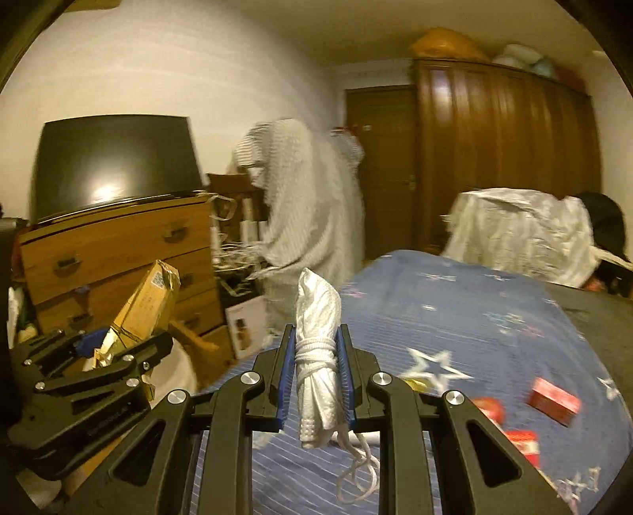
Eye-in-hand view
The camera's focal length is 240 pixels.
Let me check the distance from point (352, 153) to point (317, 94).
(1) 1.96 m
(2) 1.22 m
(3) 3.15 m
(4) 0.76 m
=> (4) 0.76 m
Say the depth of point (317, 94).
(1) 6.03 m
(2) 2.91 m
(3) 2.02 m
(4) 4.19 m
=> (3) 2.02 m
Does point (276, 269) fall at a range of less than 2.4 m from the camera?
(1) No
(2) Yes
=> (2) Yes
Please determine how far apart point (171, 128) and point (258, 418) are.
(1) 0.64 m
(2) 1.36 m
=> (2) 1.36 m
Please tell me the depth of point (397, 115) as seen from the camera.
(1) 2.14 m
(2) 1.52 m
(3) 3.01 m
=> (1) 2.14 m
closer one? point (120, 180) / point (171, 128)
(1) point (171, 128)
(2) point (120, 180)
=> (2) point (120, 180)
